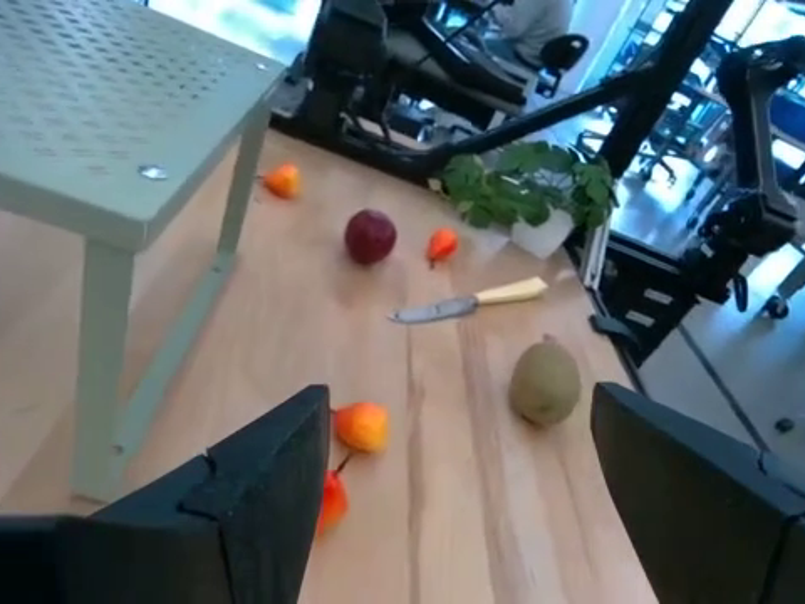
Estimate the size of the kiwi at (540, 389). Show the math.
True span ≈ 6.0 cm
Edges: (517, 413), (573, 357)
Span in the image = √((573 - 517)² + (413 - 357)²) = 79 px
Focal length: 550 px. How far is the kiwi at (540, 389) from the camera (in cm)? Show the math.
Distance from the camera = focal length · true span / span in the image = 550 · 6.0 / 79 = 41.8 cm
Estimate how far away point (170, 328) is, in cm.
33.9
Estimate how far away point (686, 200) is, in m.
4.444
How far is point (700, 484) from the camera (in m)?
0.072
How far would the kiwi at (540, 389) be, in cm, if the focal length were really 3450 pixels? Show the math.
Distance from the camera = focal length · true span / span in the image = 3450 · 6.0 / 79 = 262.0 cm
